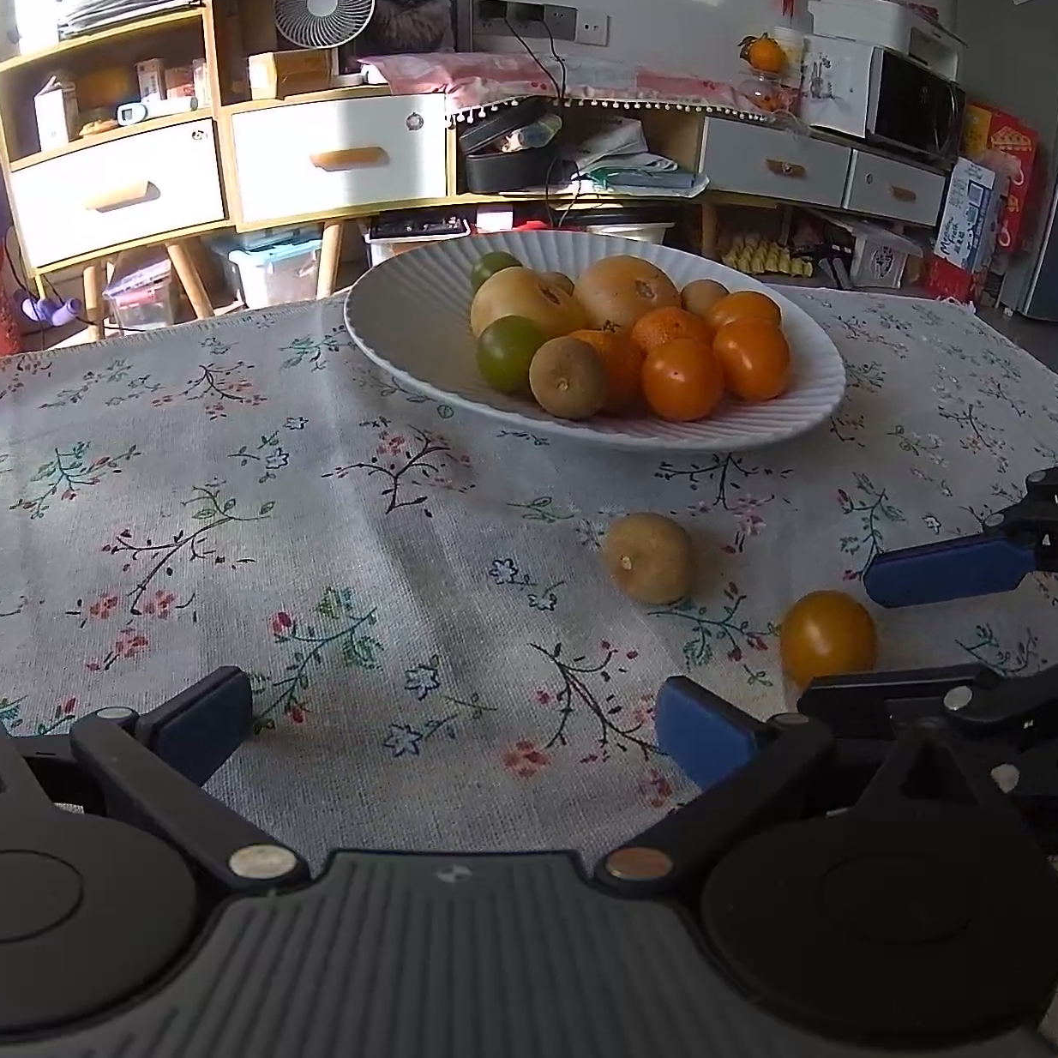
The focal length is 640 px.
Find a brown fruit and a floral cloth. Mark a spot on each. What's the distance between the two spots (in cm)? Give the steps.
Brown fruit: pixel (646, 549), depth ≈ 17.0 cm
Floral cloth: pixel (141, 513), depth ≈ 20.1 cm
Gap across the image ≈ 16.0 cm
Depth gap = 20.1 - 17.0 = 3.1 cm
Straight-line distance = √(gap across the image² + depth gap²) = √(16.0² + 3.1²) = 16.3 cm
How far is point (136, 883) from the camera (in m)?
0.051
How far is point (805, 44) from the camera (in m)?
1.069
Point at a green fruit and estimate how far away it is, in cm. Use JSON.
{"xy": [513, 339], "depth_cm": 21.9}
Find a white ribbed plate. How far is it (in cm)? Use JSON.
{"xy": [408, 313], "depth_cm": 25.9}
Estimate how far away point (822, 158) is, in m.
1.094
